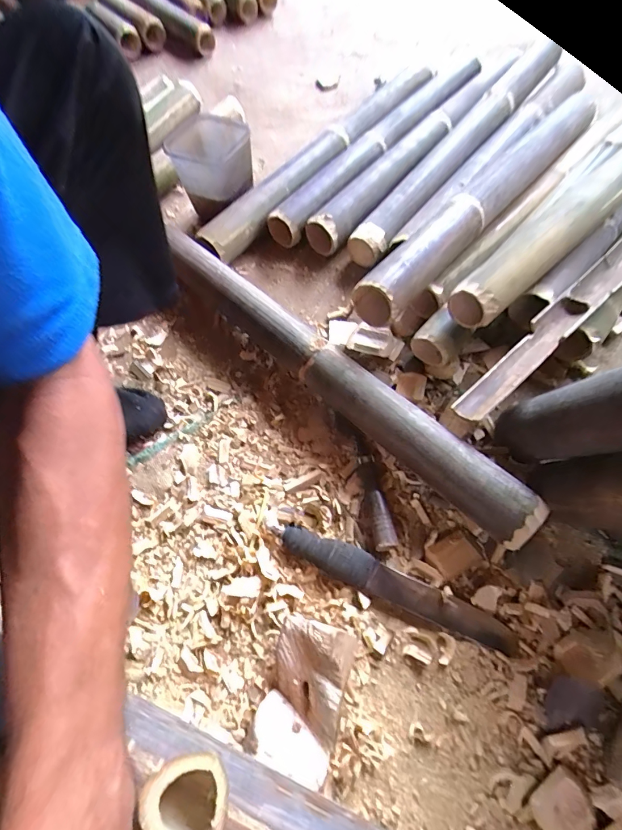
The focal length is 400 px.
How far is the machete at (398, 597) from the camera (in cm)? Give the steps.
Edges: (282, 531), (517, 650)
Actual size ≈ 28.0 cm
Size in pixels = √((517 - 282)² + (650 - 531)²) = 263 px
Depth = focal length · actual size / size in pixels = 400 · 28.0 / 263 = 42.6 cm
